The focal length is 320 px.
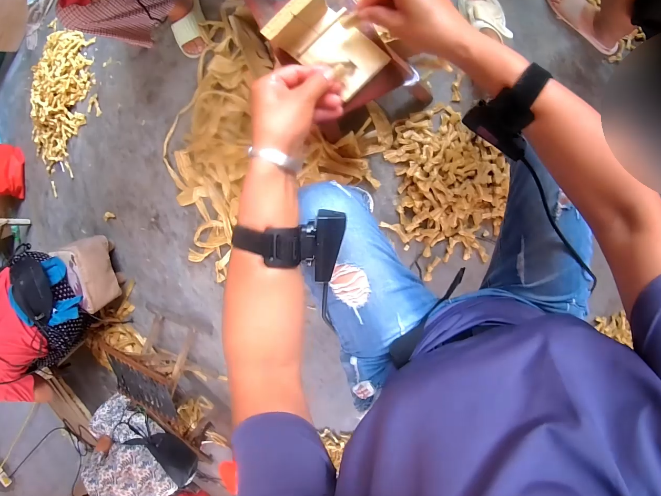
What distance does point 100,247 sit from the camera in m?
1.004

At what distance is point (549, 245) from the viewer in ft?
1.079

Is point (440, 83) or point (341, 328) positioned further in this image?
point (440, 83)

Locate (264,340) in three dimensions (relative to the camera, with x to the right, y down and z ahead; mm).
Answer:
(-60, 84, 281)

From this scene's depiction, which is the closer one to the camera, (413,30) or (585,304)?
(413,30)

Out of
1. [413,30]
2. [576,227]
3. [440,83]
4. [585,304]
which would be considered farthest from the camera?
[440,83]

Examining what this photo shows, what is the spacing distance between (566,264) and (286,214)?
342 millimetres

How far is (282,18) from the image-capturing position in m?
0.266

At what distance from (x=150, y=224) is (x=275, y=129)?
975 millimetres

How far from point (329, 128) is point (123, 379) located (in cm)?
114.6

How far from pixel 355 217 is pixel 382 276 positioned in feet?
0.260

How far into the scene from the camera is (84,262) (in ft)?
3.073

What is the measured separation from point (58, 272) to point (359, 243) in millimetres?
1159

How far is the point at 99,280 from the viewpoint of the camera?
990mm

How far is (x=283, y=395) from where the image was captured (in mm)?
286

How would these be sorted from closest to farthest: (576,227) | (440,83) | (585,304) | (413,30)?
(413,30) < (576,227) < (585,304) < (440,83)

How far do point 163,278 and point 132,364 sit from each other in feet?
1.179

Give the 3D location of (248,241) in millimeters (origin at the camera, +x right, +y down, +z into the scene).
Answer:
(-74, -5, 286)

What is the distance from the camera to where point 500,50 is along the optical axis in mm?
206

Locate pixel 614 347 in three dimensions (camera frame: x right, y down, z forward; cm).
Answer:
(21.6, 7.7, 16.6)

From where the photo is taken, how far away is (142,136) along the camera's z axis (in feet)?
3.044

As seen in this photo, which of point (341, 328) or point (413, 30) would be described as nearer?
point (413, 30)

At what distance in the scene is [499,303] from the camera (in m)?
0.373
